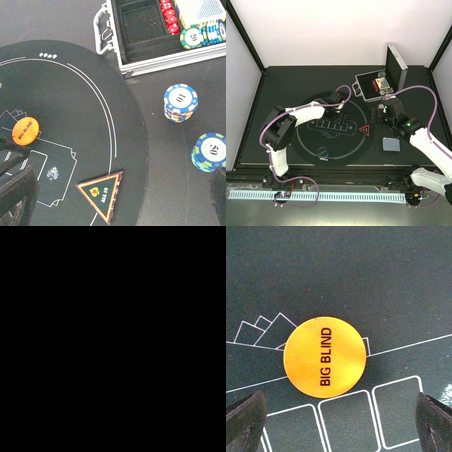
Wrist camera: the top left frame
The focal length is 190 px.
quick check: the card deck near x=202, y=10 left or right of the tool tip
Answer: right
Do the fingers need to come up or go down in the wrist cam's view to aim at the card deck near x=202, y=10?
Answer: up
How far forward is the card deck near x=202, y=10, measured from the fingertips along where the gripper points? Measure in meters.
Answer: 0.28 m
